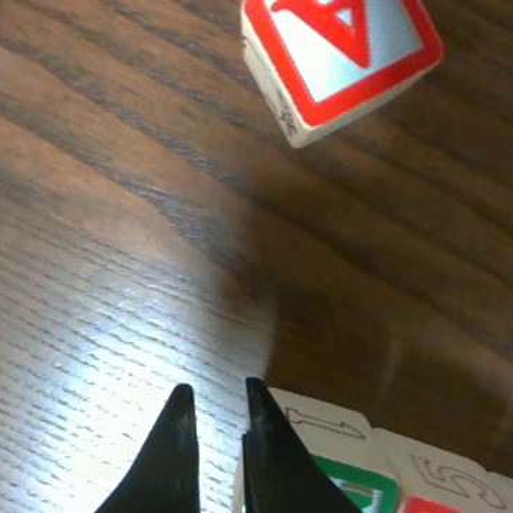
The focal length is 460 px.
1. gripper has to go left to reach the cube at (337, 52)? (Y/N)
N
2. Where does the cube at (337, 52) lie vertically with respect to the gripper's line of approach, according to the wrist camera?
7.0 centimetres up
3. How far does the hand have to reach forward to get level with the cube at (337, 52)?
2.4 centimetres
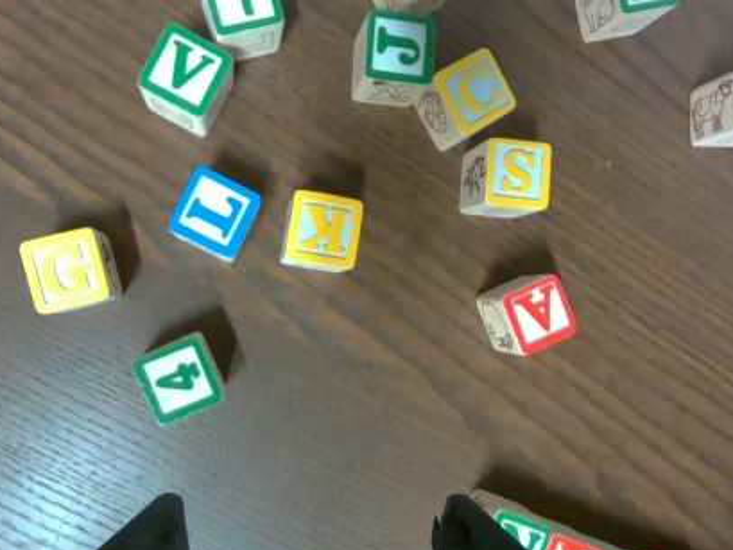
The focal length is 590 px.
4. gripper has to go left to reach the pale-yellow-topped cube at (70, 262)? (Y/N)
Y
5. How far does the hand have to reach forward to get level with the pale-yellow-topped cube at (70, 262)?
15.2 centimetres
